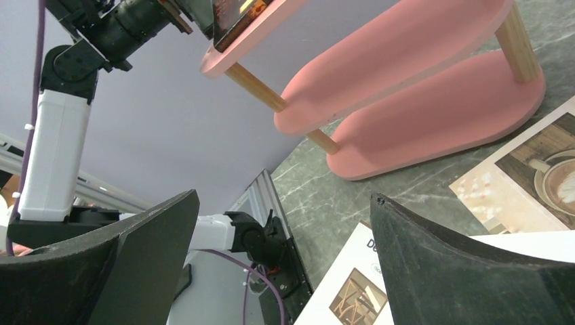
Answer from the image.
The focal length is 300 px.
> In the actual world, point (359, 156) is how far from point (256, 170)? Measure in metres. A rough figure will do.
0.38 metres
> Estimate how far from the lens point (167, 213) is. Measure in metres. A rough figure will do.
0.11 metres
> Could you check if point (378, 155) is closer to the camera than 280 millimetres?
No
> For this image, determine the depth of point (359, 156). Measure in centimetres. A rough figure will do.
60 centimetres
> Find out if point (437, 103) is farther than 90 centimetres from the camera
No
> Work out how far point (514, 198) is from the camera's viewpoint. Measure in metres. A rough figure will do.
0.34 metres
